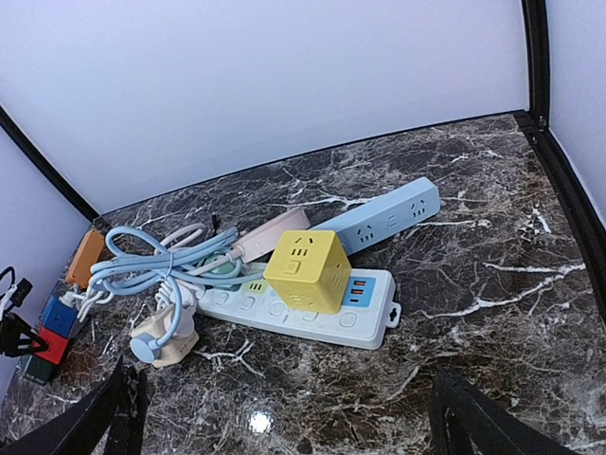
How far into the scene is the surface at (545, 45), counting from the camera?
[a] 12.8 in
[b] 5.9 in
a
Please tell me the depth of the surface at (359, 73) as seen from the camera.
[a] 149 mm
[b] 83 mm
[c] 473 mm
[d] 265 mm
c
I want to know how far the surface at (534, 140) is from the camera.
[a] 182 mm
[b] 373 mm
b
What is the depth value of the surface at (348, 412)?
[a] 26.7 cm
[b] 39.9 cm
a
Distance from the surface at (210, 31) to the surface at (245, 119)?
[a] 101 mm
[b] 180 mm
b
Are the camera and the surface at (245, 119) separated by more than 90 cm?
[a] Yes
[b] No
b
